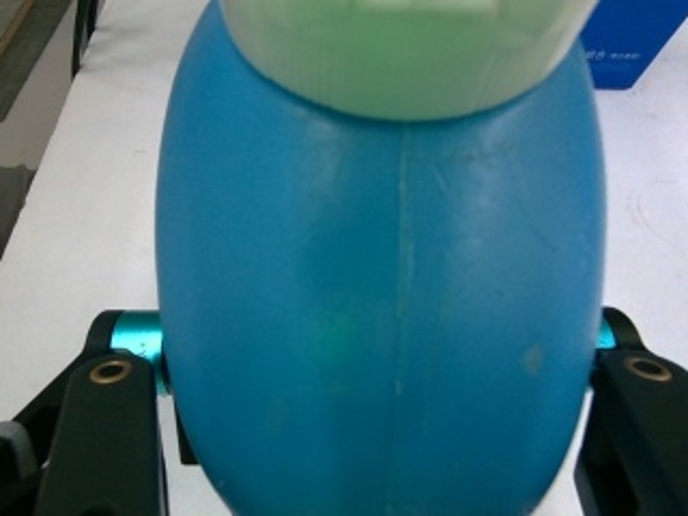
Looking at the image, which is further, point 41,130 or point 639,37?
point 41,130

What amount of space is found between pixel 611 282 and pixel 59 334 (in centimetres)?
28.5

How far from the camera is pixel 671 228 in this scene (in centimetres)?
28.0

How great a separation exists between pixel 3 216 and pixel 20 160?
2.568 ft

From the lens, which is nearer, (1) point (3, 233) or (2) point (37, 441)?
(2) point (37, 441)

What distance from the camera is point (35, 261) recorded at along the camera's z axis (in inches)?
9.40

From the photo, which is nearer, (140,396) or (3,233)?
(140,396)

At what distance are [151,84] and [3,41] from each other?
112.8 cm

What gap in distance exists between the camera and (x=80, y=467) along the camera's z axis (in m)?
0.05

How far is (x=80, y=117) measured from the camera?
11.59 inches

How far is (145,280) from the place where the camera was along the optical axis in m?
0.24

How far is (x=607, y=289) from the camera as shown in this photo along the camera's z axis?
10.09 inches

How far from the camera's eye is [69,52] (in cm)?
109.9

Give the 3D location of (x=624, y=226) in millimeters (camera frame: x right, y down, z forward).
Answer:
(157, -18, 278)

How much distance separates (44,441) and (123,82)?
313 millimetres

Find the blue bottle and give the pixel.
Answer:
[381,280]

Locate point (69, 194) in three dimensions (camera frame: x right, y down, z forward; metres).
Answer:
(-0.163, -0.038, 0.262)

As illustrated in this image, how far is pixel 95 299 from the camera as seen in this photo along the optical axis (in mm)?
230
